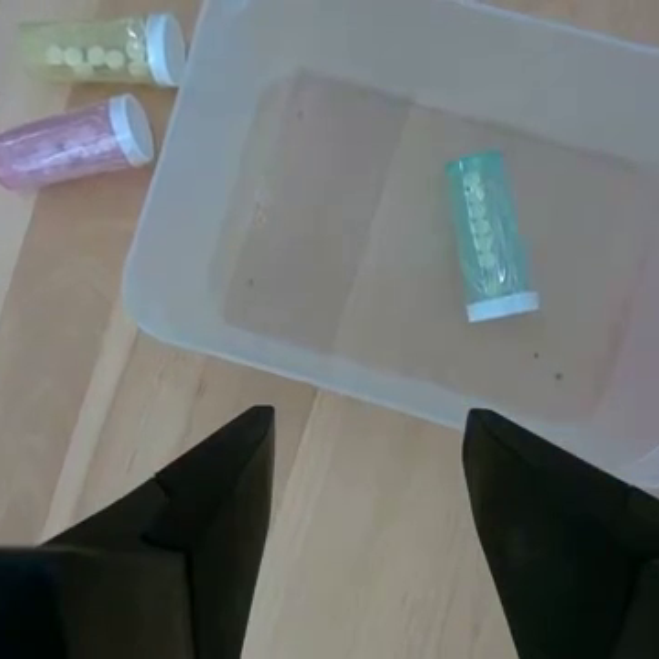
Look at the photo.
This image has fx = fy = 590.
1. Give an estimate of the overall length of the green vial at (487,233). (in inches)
2.5 in
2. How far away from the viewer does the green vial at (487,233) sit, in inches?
8.8 in
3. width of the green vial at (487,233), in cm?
2.3 cm
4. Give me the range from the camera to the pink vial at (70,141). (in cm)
23.6 cm
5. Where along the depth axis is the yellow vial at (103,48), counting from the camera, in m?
0.241 m
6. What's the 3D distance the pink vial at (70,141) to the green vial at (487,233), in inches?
6.6 in
